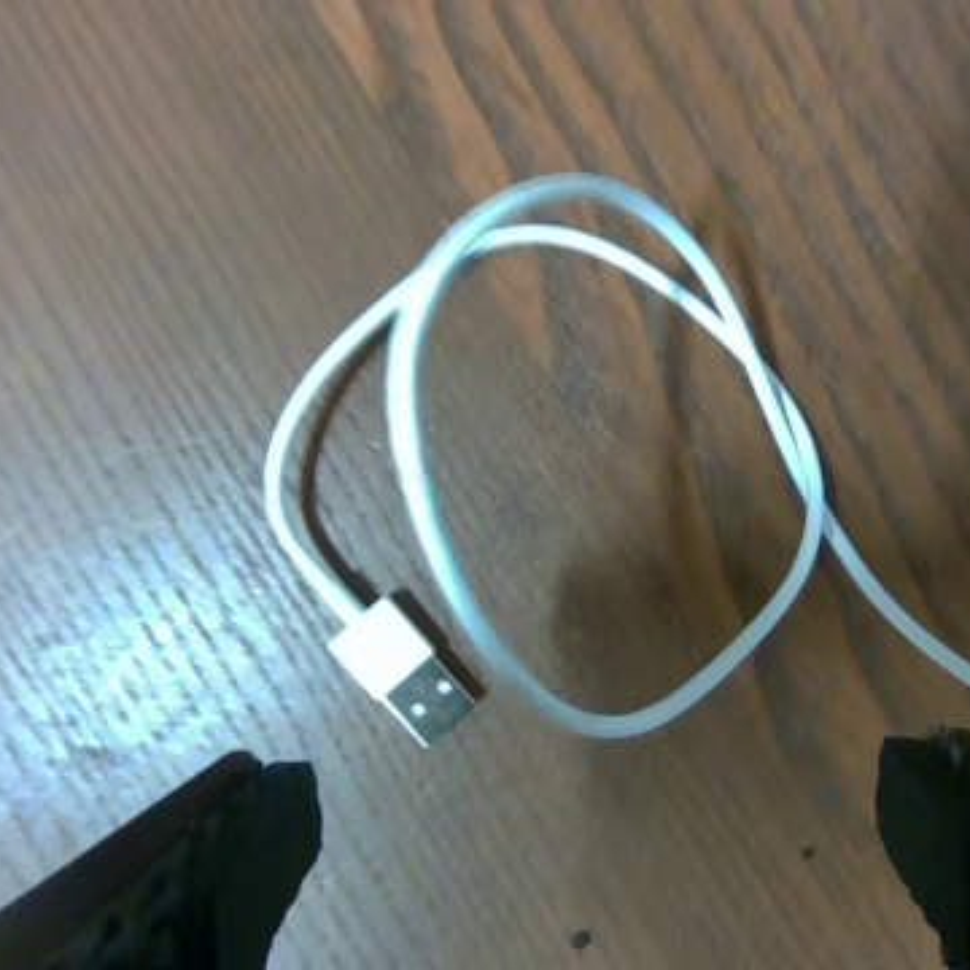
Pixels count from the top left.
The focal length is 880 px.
Input: narrower than 3 cm, the small USB plug @ x=381, y=648?
Output: Yes.
Input: Could you estimate how far the small USB plug @ x=381, y=648 is from the camera (cm)?
Output: 15.7 cm.
Input: how long the small USB plug @ x=381, y=648 is (cm)?
Output: 2.6 cm.
